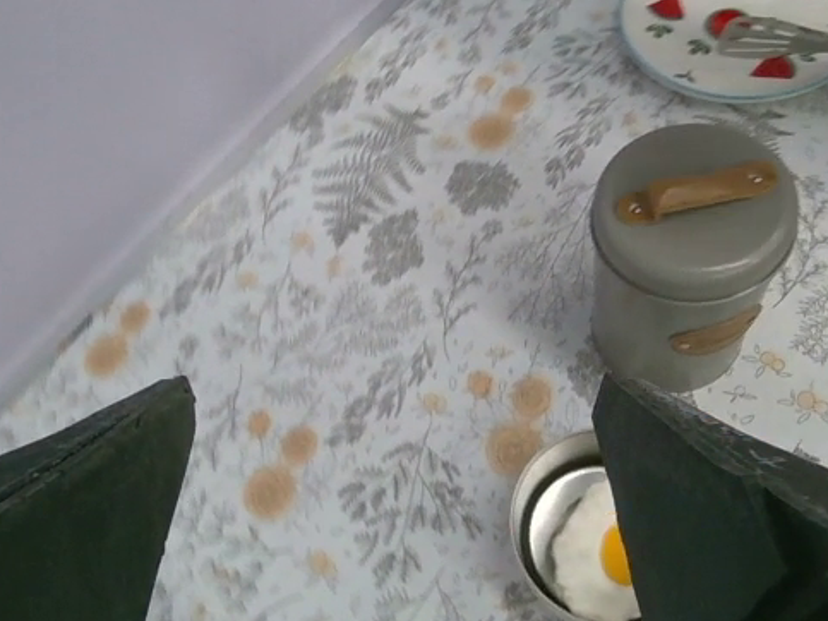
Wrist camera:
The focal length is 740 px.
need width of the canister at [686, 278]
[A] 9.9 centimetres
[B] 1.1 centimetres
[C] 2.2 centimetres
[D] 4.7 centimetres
A
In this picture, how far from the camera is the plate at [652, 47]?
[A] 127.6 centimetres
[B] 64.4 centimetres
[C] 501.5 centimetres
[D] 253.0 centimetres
B
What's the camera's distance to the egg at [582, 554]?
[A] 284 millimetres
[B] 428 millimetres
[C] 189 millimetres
B
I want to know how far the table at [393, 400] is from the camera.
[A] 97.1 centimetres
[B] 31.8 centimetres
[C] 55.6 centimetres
C
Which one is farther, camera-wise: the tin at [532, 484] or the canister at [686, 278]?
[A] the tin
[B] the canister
A
